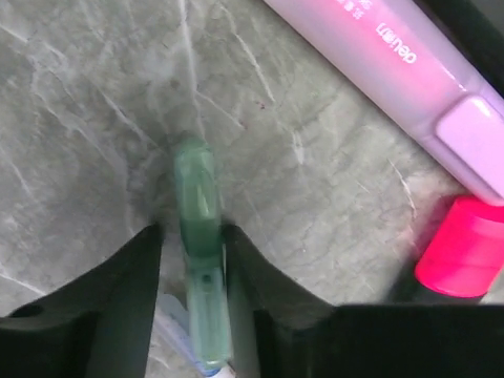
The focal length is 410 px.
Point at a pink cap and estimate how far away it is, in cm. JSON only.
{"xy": [470, 248], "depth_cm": 13.3}
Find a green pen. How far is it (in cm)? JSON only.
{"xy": [197, 195], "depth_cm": 13.1}
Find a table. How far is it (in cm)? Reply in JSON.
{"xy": [19, 122], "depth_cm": 12.9}
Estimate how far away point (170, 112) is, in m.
0.13
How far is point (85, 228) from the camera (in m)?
0.15
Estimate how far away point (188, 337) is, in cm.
16.8
